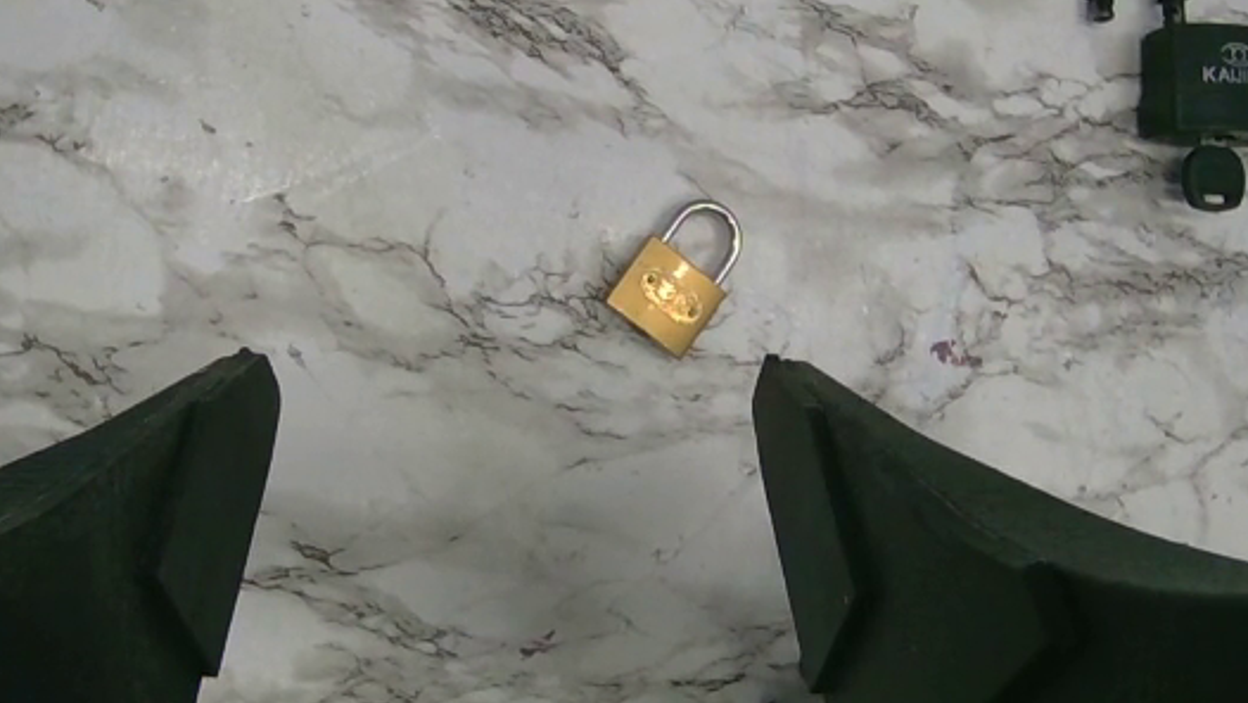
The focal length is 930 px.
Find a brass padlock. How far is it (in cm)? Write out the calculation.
Pixel: (667, 298)
Edges: (646, 242), (723, 298)
Size in the image = sqrt((723 - 646)^2 + (298 - 242)^2) = 95 px
Actual size: about 3.6 cm
Distance = focal length * actual size / size in the image = 930 * 3.6 / 95 = 35.2 cm
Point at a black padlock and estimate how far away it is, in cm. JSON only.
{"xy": [1208, 96], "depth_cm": 38.5}
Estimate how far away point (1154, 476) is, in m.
0.406
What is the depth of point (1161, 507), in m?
0.406
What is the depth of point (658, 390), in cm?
35.1
